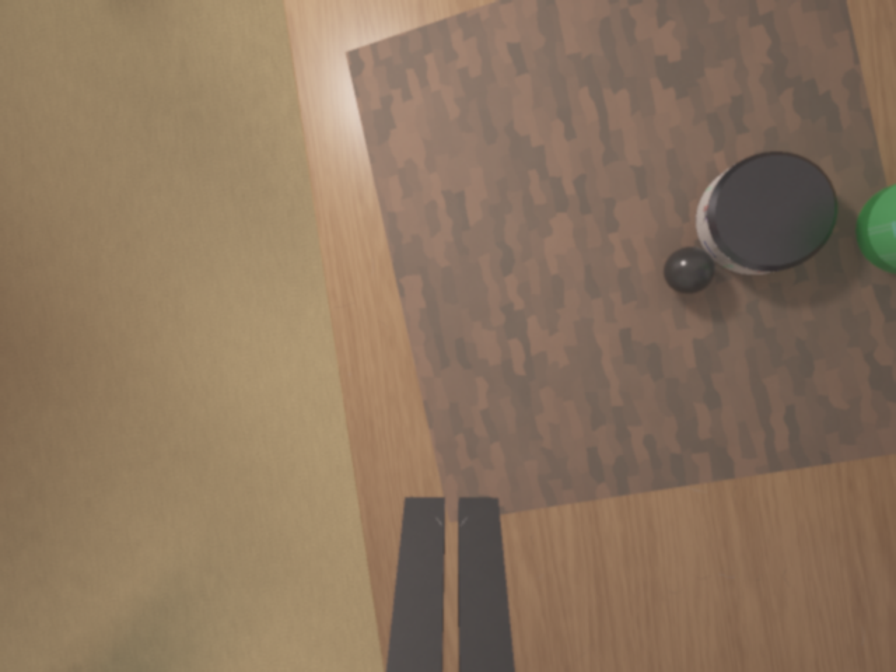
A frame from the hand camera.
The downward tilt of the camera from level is 80 deg.
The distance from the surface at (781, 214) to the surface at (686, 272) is 73 mm.
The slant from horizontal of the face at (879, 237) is 90 deg.
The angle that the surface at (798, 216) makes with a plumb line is 90 deg.
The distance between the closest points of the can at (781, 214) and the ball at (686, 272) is 4 mm.
